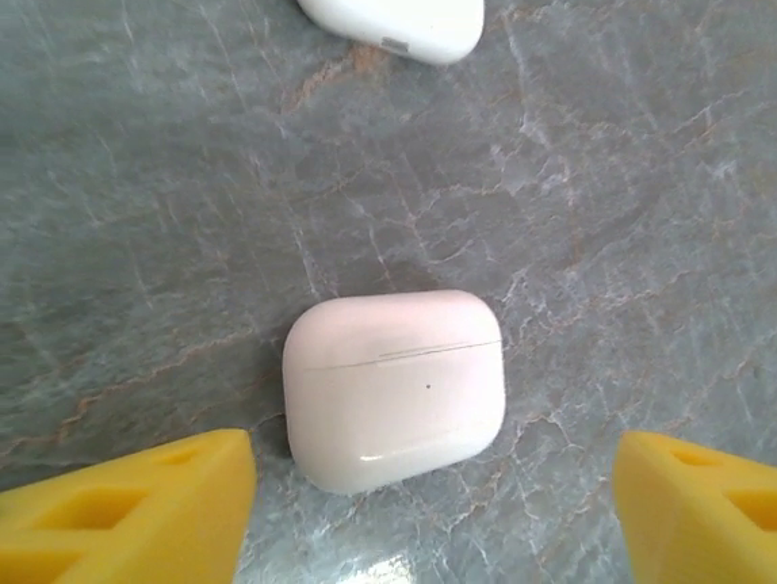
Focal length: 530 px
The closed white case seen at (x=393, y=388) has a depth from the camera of 12 centimetres.
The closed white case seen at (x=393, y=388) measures 6 centimetres across.
